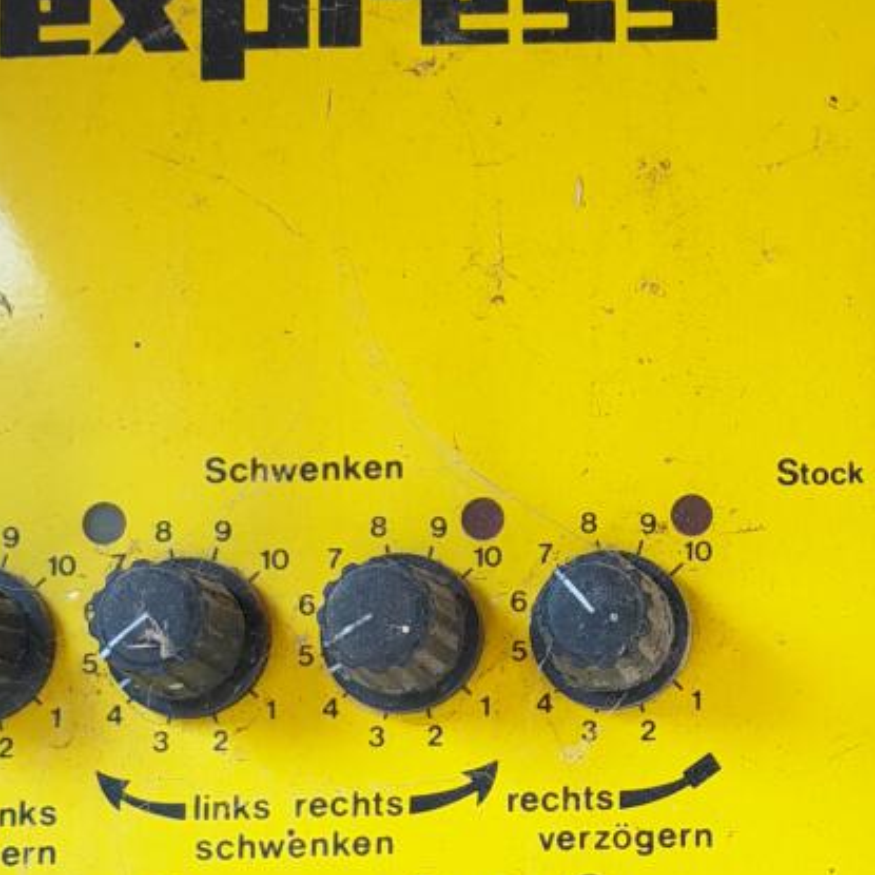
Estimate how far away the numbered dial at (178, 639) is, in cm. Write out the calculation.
Opposite edges: (90, 635), (269, 635)
Physical span ≈ 2.4 cm
Apparent span = 269 - 90 = 179 px
Focal length ≈ 2530 px
Distance = focal length * physical span / apparent span = 2530 * 2.4 / 179 = 33.9 cm
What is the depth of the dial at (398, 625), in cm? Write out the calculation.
Opposite edges: (318, 634), (481, 634)
Physical span ≈ 2.2 cm
Apparent span = 481 - 318 = 163 px
Distance = focal length * physical span / apparent span = 2530 * 2.2 / 163 = 34.1 cm
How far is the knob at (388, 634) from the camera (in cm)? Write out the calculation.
Opposite edges: (318, 634), (481, 634)
Physical span ≈ 2.2 cm
Apparent span = 481 - 318 = 163 px
Distance = focal length * physical span / apparent span = 2530 * 2.2 / 163 = 34.1 cm
